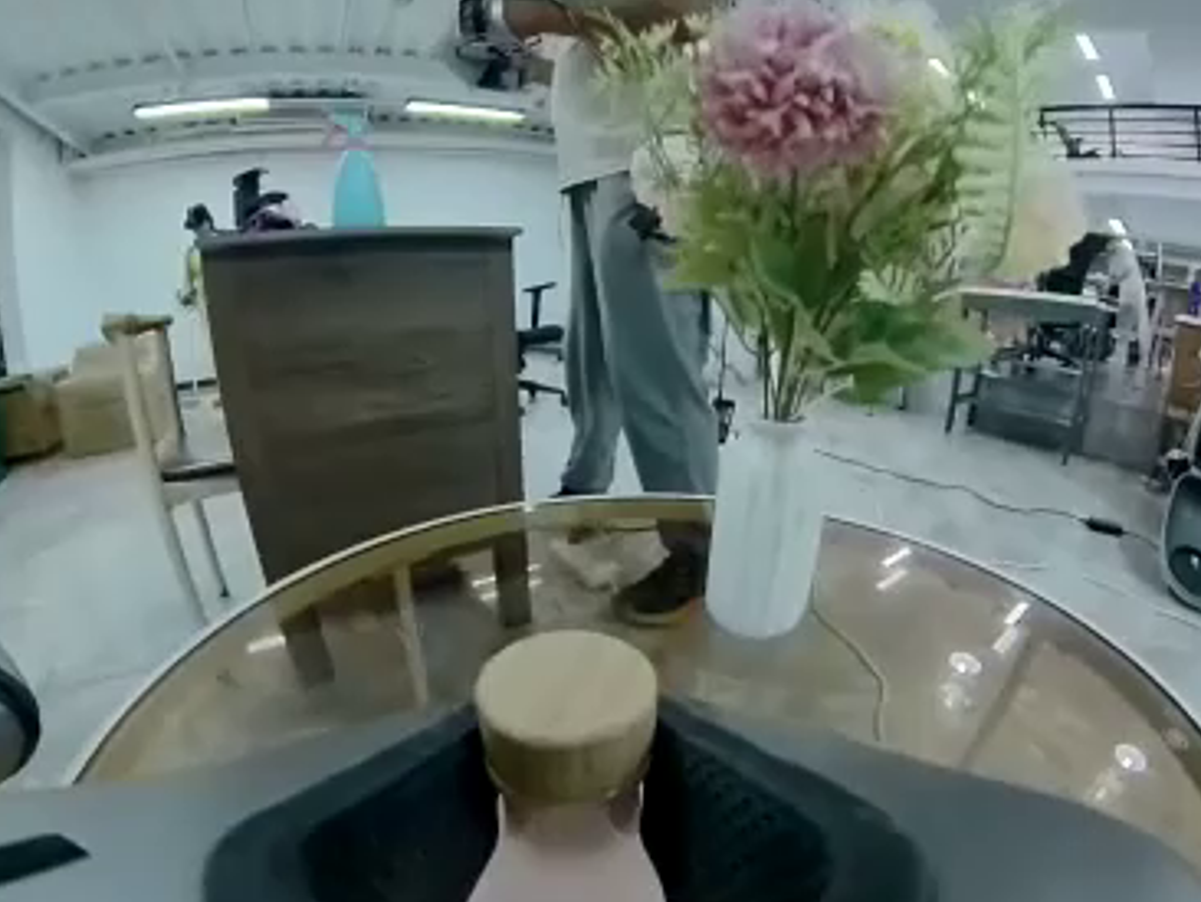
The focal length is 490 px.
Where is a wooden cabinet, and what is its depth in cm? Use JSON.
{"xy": [375, 398], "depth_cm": 72.1}
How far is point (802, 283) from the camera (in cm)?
18.6
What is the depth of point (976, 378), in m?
2.293
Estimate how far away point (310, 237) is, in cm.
59.9
